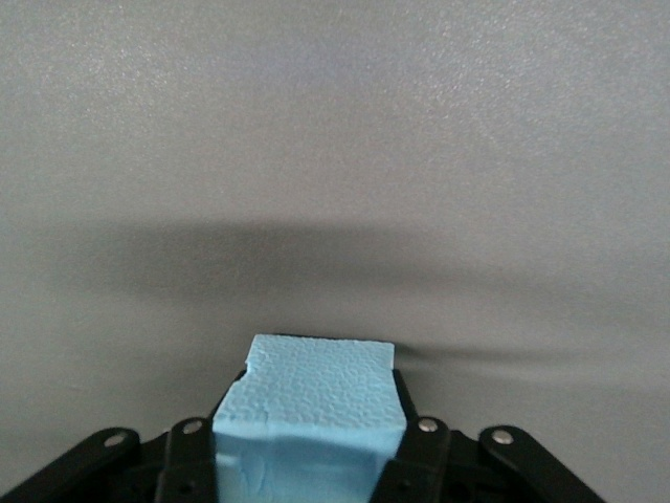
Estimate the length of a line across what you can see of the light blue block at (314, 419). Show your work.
Real size ≈ 5.2 cm
Opposite edges: (214, 419), (404, 419)
Size in the image = 404 − 214 = 190 px
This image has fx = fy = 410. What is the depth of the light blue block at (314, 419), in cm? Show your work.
Distance from the camera = focal length × real size ÷ size in the image = 410 × 5.2 ÷ 190 = 11.2 cm
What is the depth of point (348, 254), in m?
0.159
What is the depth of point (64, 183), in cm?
16.4
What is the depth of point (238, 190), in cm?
15.8
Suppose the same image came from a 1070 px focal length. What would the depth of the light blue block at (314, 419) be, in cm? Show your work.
Distance from the camera = focal length × real size ÷ size in the image = 1070 × 5.2 ÷ 190 = 29.3 cm
